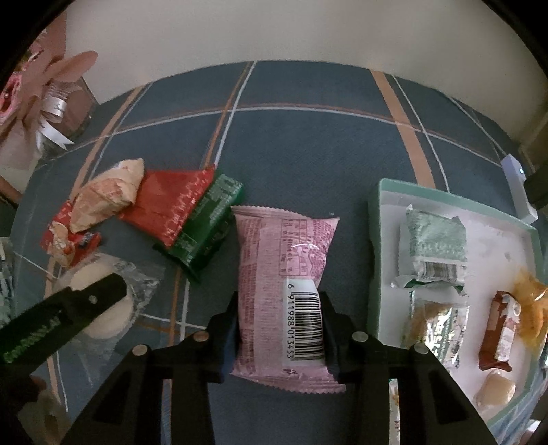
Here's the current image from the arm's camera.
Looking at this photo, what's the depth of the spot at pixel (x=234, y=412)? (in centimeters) 11.6
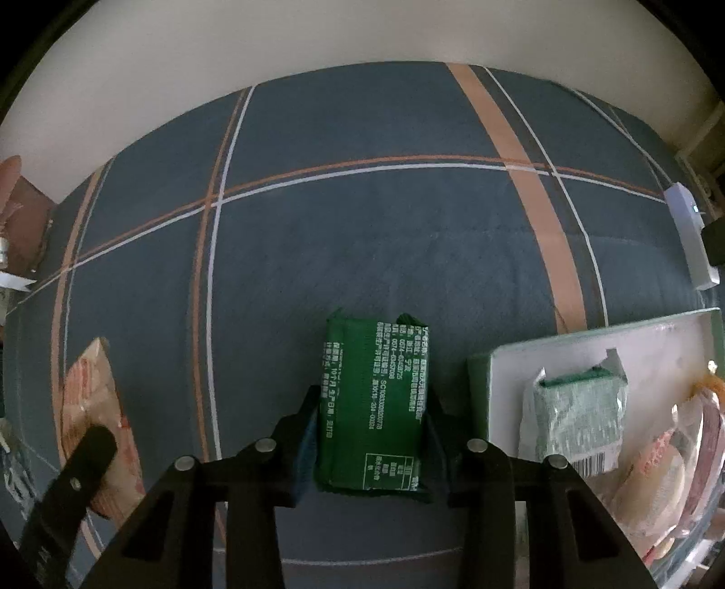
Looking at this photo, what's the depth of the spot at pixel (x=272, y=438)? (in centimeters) 8.1
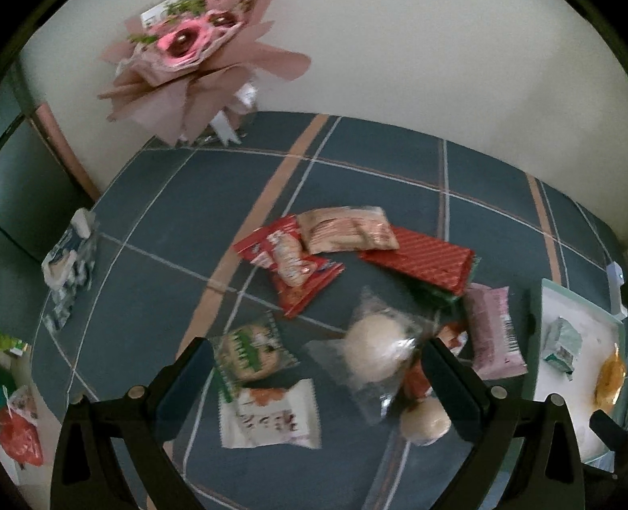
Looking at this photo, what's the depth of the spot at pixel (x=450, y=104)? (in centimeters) 32.7
